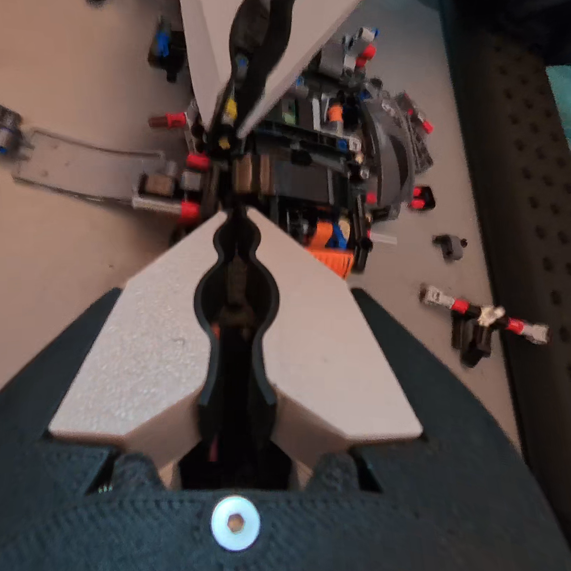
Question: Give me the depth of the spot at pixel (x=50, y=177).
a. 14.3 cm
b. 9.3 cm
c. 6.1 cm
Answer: a

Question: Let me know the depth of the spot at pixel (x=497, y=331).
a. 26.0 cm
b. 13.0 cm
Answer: a

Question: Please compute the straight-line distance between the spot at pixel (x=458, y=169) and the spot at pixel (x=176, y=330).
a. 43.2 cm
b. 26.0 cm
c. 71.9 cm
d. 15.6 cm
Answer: b

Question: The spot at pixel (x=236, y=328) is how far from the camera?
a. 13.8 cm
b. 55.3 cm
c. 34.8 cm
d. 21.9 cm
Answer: a

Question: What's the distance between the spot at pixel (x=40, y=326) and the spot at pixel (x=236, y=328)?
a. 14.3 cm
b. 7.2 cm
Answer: b

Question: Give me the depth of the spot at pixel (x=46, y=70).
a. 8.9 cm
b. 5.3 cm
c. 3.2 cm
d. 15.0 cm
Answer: d

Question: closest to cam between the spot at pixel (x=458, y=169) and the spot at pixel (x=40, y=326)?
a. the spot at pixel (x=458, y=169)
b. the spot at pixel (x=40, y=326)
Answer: b

